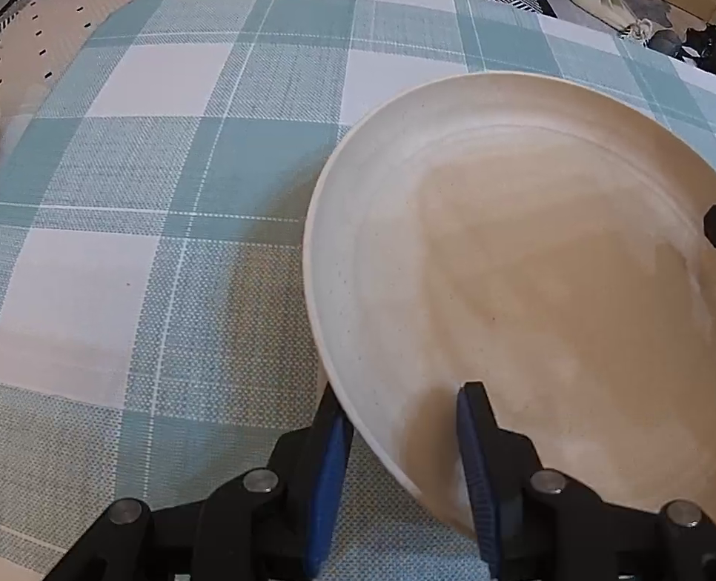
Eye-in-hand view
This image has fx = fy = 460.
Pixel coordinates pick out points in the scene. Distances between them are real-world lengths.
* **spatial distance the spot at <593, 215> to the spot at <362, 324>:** 13.1 cm
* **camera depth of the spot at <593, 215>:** 20.3 cm
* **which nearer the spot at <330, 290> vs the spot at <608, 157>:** the spot at <330, 290>
